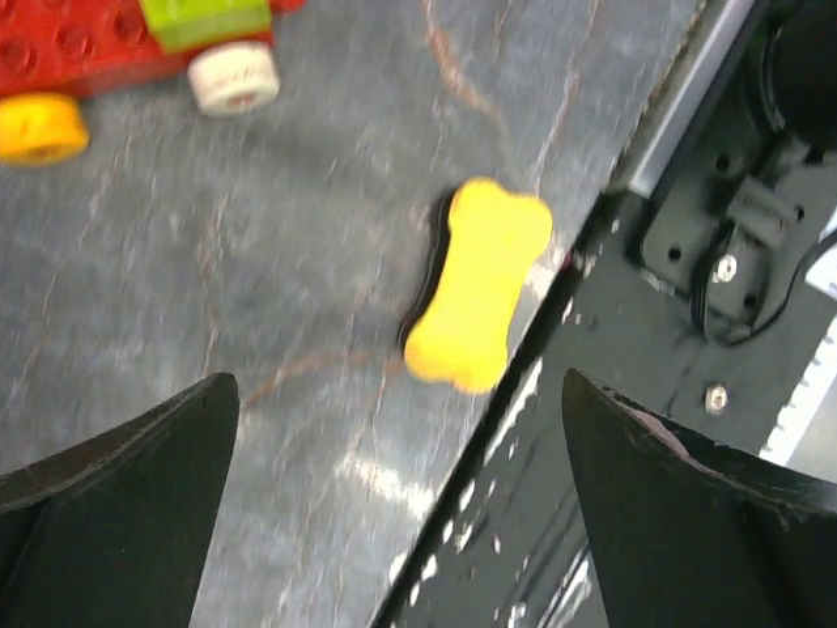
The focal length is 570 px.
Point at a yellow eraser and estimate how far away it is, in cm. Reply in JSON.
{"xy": [498, 221], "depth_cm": 19.6}
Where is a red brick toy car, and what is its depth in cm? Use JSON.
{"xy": [16, 55], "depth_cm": 15.8}
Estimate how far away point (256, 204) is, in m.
0.20
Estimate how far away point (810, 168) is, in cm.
22.3
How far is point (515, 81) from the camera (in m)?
0.21
